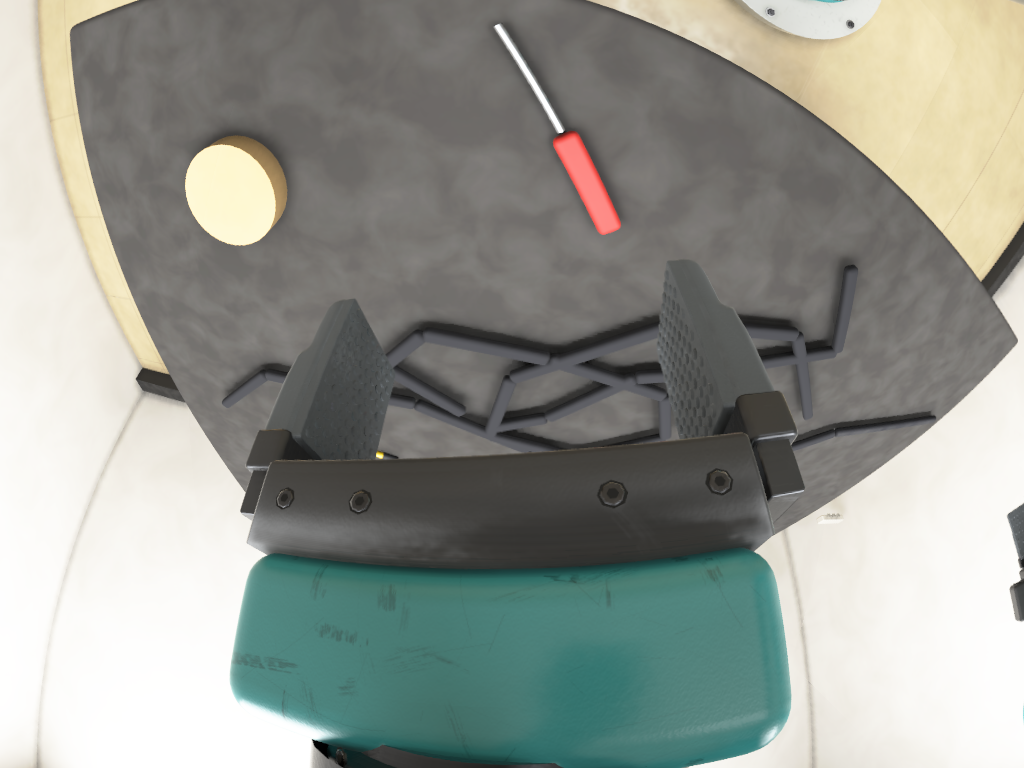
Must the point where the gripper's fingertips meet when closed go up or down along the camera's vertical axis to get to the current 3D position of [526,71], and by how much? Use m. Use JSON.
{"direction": "up", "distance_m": 0.184}

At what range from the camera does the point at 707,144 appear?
250mm

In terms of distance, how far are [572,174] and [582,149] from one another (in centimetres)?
2.1

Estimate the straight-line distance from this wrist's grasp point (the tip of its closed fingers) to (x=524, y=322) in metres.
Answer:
0.28

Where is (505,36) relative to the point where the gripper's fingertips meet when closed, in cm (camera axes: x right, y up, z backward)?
(-0.4, 20.1, -6.6)

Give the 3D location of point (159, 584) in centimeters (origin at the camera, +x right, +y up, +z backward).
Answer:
(-153.8, -87.5, -117.6)

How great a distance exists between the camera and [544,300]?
1.248 ft

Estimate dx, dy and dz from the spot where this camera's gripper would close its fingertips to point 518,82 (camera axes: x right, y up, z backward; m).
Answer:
(0.004, 0.186, -0.099)

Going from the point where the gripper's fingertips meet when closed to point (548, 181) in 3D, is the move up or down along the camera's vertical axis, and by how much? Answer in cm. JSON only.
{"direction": "up", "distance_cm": 13.5}

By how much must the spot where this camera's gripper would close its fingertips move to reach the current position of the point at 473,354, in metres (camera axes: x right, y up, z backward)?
(-0.042, 0.012, -0.311)

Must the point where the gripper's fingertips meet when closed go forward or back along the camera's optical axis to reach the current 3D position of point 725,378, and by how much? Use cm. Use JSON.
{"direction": "back", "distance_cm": 5.0}

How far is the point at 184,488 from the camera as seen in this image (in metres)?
1.48

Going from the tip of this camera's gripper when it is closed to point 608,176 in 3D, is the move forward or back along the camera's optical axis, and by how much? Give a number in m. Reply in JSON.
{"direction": "forward", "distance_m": 0.152}

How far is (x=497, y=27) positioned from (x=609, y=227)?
0.570ft

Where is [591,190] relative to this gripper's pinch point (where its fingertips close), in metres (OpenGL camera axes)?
(0.059, 0.124, -0.150)

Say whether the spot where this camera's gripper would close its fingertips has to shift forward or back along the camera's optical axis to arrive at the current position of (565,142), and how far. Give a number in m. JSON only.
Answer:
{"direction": "forward", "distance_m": 0.122}

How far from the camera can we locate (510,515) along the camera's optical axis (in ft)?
0.20

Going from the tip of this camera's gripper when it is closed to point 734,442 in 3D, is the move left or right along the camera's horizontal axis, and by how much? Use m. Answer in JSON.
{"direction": "right", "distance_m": 0.038}

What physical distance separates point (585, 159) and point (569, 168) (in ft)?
0.04

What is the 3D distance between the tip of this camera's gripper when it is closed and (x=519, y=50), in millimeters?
210
